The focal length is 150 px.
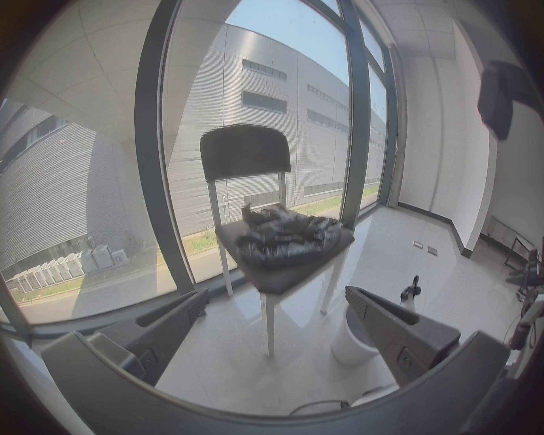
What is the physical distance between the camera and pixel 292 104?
66.8 centimetres

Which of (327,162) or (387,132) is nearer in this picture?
(327,162)

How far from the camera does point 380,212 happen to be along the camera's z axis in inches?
75.70

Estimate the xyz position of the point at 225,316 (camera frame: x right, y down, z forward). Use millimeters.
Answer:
(-215, 457, 586)

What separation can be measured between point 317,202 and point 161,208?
951 mm

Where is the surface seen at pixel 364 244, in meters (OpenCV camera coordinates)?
(0.815, 0.234, 1.160)

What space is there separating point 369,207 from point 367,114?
136.9cm

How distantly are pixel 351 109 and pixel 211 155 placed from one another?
1.34 metres

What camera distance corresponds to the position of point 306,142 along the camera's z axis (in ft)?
2.67

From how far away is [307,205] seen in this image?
985mm

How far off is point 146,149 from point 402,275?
1.50 m

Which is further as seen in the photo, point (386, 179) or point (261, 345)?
point (386, 179)

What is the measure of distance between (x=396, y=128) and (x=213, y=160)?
9.543ft

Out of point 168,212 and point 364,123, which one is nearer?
point 168,212

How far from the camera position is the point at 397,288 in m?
0.68

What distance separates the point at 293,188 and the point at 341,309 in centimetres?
71.2

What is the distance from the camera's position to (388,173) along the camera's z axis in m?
2.06

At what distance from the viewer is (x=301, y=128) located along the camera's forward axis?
0.75 metres

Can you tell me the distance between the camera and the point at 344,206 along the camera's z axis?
1352 millimetres

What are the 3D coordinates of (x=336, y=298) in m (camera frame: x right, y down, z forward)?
(0.344, 0.431, 0.684)

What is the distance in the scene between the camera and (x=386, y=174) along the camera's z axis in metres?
2.10

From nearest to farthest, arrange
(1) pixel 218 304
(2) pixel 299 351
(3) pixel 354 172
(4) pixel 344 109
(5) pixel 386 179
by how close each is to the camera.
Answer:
1. (2) pixel 299 351
2. (1) pixel 218 304
3. (4) pixel 344 109
4. (3) pixel 354 172
5. (5) pixel 386 179

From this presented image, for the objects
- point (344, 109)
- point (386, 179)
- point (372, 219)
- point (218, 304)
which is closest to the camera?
point (218, 304)
